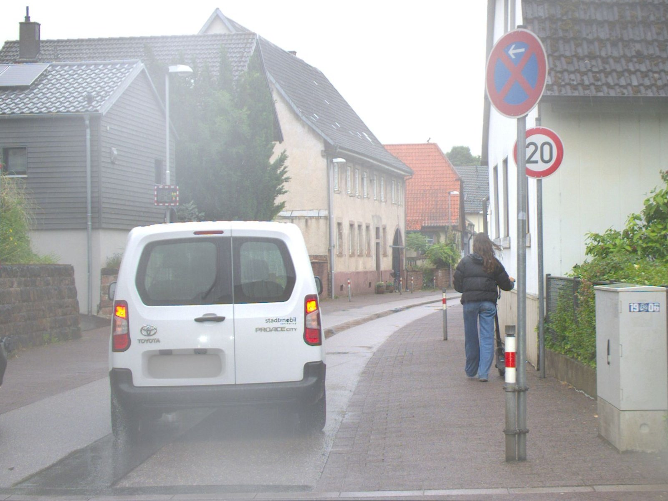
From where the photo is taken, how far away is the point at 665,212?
53.8ft

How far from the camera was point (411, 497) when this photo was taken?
8.02 m

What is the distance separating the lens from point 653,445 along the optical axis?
9.57 metres

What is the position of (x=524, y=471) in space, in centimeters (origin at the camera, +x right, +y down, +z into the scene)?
(122, 140, 910)

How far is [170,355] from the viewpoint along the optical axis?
11.2m

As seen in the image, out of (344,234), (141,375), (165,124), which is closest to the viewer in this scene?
(141,375)

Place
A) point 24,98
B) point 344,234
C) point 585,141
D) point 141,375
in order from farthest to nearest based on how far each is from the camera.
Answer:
1. point 344,234
2. point 24,98
3. point 585,141
4. point 141,375

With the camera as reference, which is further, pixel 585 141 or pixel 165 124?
pixel 165 124

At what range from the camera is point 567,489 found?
829 centimetres

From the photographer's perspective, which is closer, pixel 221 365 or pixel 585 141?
pixel 221 365

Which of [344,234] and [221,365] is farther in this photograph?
[344,234]

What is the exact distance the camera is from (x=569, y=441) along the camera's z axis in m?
10.3

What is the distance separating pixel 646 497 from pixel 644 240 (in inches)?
352

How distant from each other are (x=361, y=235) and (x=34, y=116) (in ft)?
115

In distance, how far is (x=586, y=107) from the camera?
17.1 metres

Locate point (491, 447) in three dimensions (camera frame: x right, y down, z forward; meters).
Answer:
(1.10, 1.36, 9.96)

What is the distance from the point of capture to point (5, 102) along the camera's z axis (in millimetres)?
36629

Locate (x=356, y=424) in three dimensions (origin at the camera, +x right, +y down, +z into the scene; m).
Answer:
(0.20, 1.48, 12.22)

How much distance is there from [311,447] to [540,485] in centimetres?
281

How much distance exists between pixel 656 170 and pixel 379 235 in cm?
5702

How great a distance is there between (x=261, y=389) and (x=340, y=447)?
787 mm

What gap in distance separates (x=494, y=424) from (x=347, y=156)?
179 feet

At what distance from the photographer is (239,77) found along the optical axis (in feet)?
149
